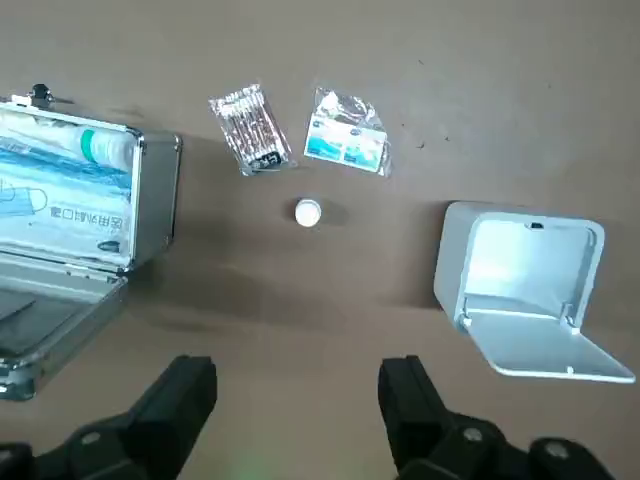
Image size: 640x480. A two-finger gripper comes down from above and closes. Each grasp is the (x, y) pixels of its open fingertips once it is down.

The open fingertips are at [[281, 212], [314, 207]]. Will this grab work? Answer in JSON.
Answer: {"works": false, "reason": "finger_hits_object"}

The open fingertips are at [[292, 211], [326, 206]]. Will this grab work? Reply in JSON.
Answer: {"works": true}

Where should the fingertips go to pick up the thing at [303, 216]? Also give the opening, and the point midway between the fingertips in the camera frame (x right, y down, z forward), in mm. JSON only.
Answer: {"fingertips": [[290, 203], [327, 216]], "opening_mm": 52, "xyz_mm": [-18, -44, 502]}

